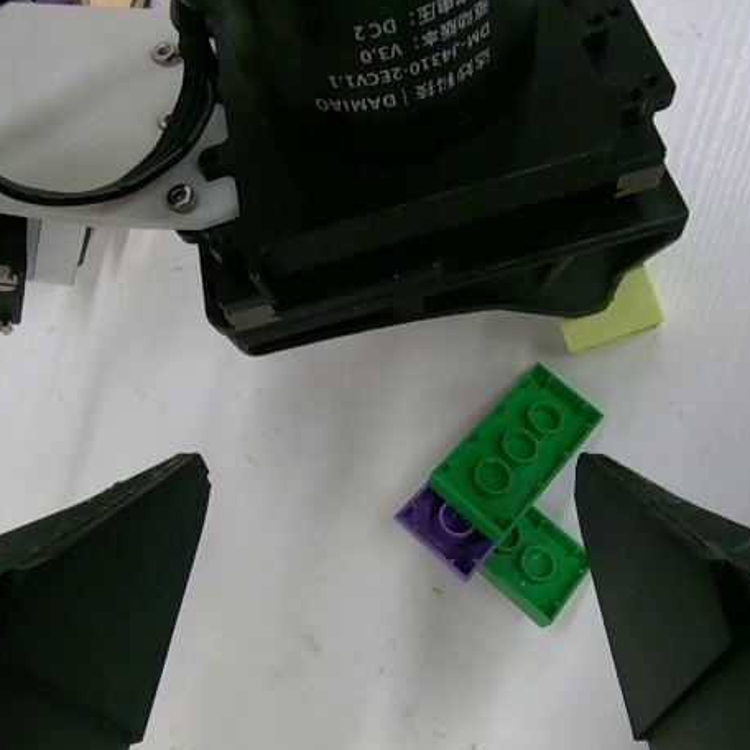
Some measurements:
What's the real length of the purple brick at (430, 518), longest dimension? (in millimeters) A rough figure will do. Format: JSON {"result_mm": 32}
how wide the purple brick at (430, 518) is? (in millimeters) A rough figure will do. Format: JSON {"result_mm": 16}
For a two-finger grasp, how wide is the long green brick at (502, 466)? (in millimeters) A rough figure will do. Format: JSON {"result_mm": 31}
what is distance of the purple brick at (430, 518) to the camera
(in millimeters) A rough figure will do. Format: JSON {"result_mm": 217}
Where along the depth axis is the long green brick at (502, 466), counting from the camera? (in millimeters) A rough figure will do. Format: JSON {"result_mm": 218}
